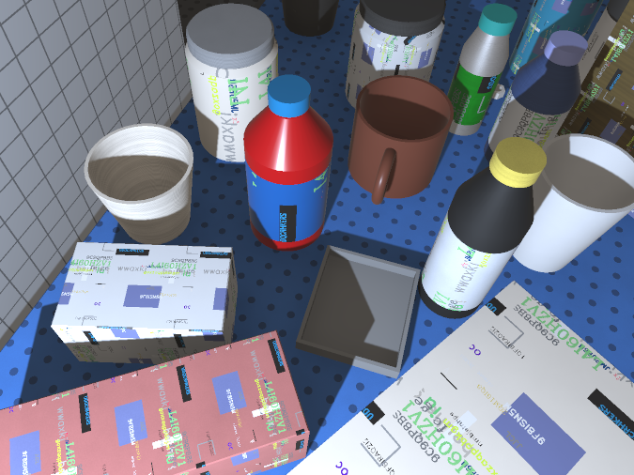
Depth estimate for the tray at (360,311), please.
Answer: around 452 millimeters
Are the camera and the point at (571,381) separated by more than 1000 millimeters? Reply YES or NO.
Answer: NO
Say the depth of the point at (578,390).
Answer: around 428 millimeters
